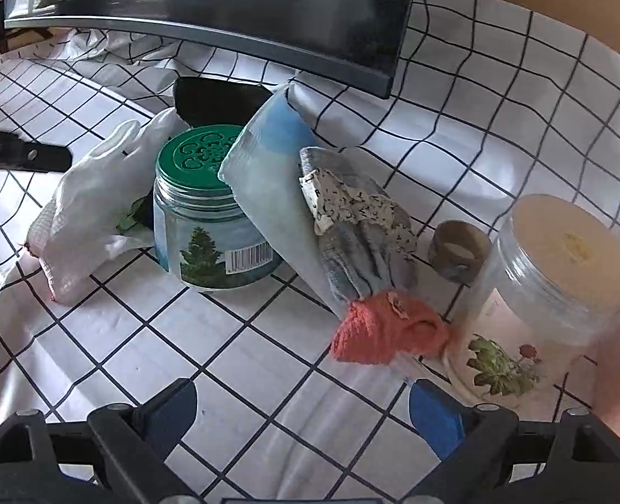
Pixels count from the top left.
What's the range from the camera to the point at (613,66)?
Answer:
0.235 meters.
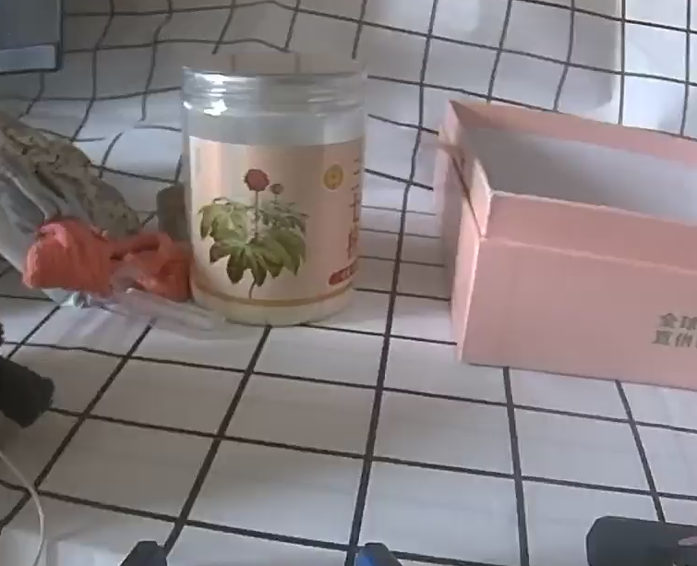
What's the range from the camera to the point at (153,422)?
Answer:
0.214 meters.
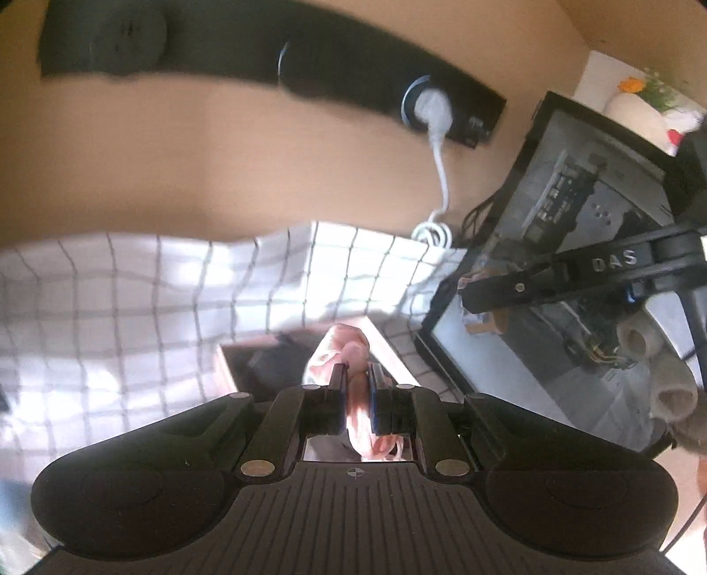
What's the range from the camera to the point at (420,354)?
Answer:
0.505 meters.
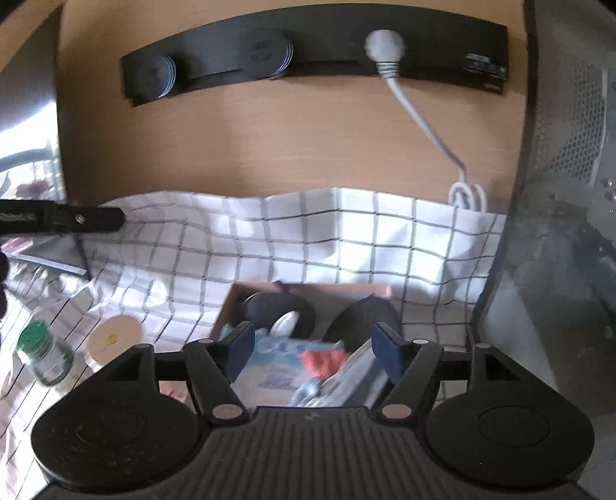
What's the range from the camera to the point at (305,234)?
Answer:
0.362 meters.
